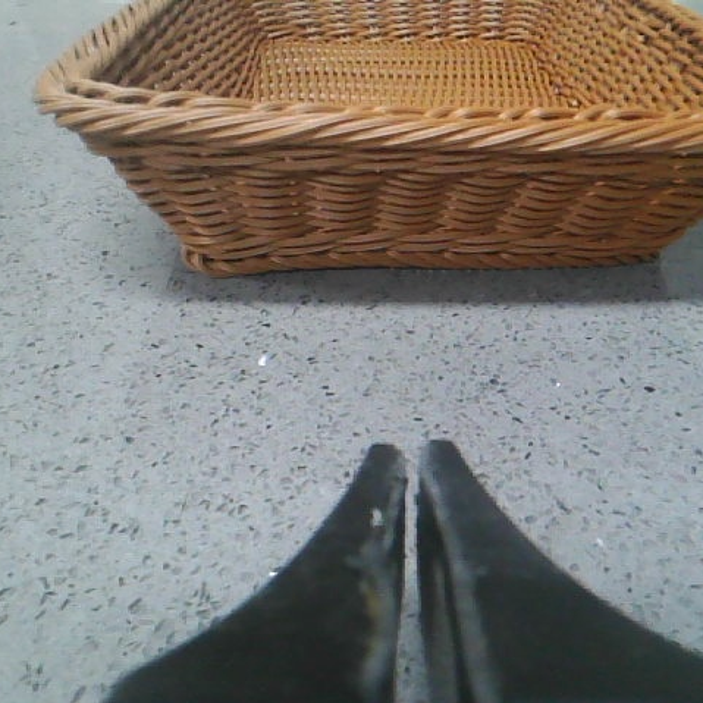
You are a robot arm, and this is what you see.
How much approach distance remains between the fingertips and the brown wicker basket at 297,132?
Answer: Around 0.102 m
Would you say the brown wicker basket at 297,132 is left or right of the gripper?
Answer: Left
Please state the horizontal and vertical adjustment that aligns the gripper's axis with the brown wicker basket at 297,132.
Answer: Left by 0.028 m, up by 0.052 m
